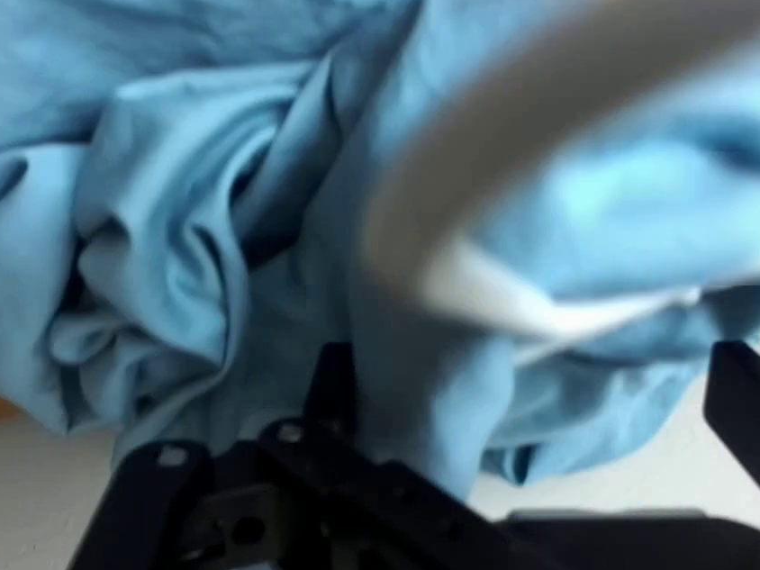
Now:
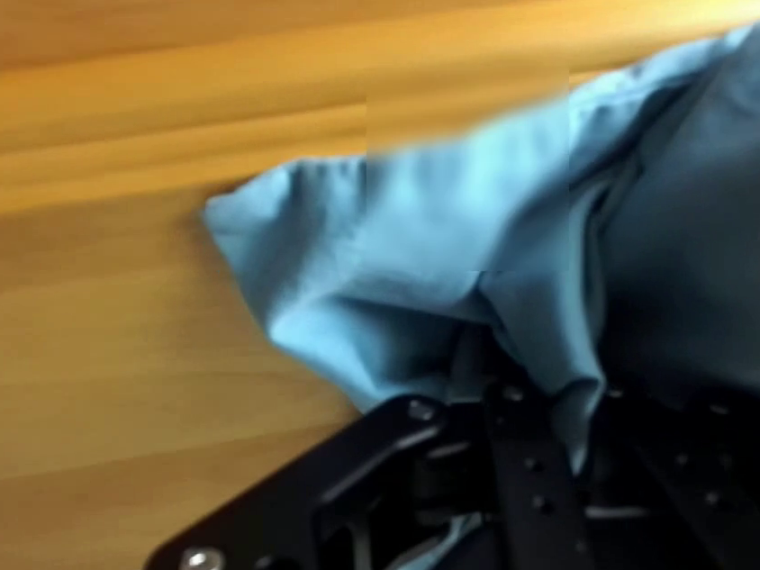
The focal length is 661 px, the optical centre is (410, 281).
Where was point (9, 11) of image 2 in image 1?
out of view
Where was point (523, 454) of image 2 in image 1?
on the gripper
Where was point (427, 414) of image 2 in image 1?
on the gripper
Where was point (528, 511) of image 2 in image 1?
on the gripper
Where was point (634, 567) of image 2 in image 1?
on the gripper
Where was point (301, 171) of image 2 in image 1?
out of view
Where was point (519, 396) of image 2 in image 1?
on the gripper
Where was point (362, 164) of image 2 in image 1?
out of view
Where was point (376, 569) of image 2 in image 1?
on the gripper
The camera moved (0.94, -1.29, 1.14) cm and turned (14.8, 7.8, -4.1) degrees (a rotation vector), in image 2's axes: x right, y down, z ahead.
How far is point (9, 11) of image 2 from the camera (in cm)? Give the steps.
In image 1: out of view, so can't triangulate
Depth by eye ≈ 14.0 cm
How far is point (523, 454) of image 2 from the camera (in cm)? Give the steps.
In image 1: it moves with the camera, so can't triangulate
Depth by eye ≈ 10.0 cm
